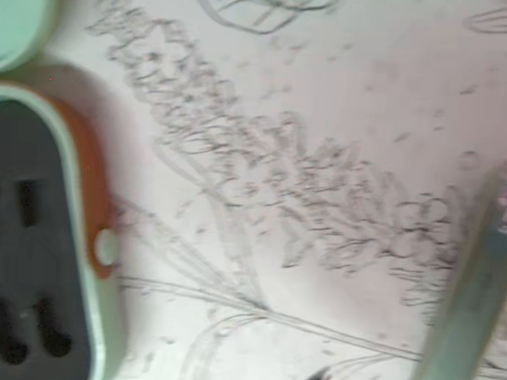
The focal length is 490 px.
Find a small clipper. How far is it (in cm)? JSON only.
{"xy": [489, 261], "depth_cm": 15.7}
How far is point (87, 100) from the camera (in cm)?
17.4
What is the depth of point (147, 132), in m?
0.17
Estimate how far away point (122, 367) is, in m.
0.18
